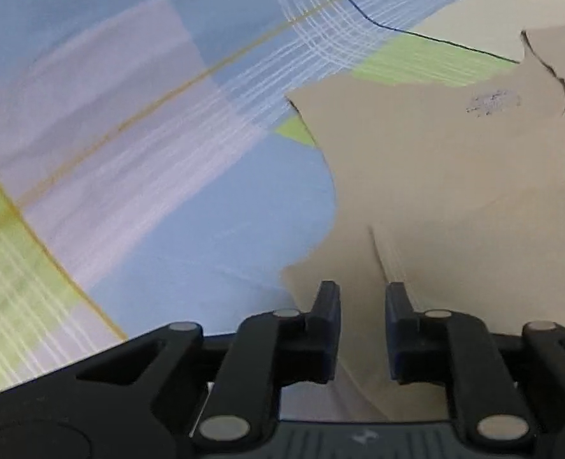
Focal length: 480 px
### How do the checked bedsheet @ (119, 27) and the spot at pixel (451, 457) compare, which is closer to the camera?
The spot at pixel (451, 457).

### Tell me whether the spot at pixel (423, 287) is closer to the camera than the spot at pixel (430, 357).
No.

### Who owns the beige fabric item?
I can't tell who owns it from the photo.

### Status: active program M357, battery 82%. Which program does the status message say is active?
The active program is M357.

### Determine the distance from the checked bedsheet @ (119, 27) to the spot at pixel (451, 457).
31.0 cm.

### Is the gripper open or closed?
It is open, at least partly.

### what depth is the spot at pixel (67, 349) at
24.3 cm.

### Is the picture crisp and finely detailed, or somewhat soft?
The picture is somewhat soft, with fine detail slightly blurred.

